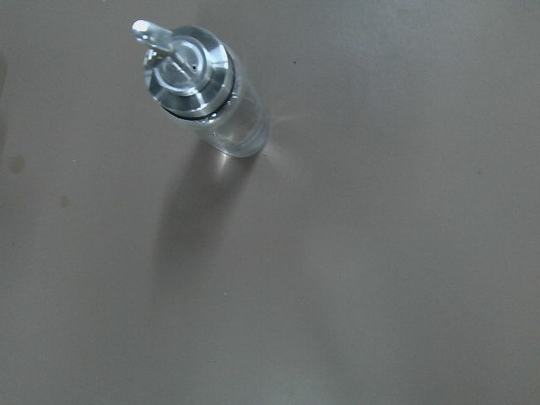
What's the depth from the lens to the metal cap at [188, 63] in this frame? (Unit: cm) 21.3
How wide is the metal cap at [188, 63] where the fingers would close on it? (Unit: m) 0.049
